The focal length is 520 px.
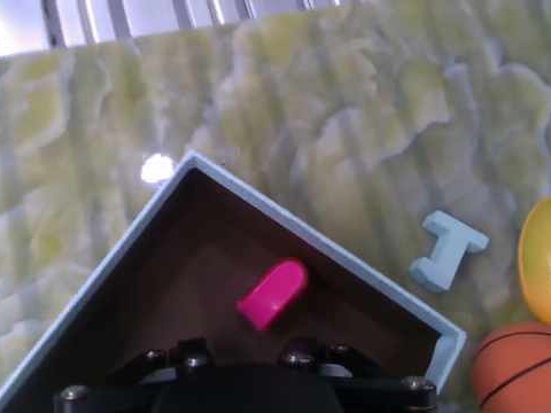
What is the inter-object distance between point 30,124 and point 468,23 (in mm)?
290

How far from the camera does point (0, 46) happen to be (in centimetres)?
30.6

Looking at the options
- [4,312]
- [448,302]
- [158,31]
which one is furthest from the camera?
[158,31]

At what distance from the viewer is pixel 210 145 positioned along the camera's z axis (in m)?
0.308

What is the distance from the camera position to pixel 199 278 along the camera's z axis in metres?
0.285

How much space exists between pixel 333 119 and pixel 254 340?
0.142 meters

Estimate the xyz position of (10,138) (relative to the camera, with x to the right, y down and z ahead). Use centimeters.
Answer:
(-15.1, -3.9, 29.1)

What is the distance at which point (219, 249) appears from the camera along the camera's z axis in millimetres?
291

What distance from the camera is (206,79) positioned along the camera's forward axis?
1.047 feet

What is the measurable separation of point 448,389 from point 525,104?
0.622 feet

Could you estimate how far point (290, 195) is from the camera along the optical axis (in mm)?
308

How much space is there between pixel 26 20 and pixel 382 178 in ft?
0.782

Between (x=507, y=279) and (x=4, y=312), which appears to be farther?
(x=507, y=279)

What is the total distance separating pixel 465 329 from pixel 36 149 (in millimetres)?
265

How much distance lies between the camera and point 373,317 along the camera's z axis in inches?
10.90

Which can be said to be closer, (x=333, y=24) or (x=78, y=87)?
(x=78, y=87)

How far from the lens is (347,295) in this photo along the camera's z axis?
27.7 cm

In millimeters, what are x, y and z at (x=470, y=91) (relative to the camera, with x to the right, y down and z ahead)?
(127, -75, 344)

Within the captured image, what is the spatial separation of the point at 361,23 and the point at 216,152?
0.133 metres

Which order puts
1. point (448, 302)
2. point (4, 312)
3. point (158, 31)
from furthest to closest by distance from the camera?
point (158, 31) → point (448, 302) → point (4, 312)

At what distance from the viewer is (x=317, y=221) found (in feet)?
1.003

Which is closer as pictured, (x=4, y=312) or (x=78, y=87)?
(x=4, y=312)

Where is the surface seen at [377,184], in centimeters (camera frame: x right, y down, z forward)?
(6.2, -1.4, 31.8)
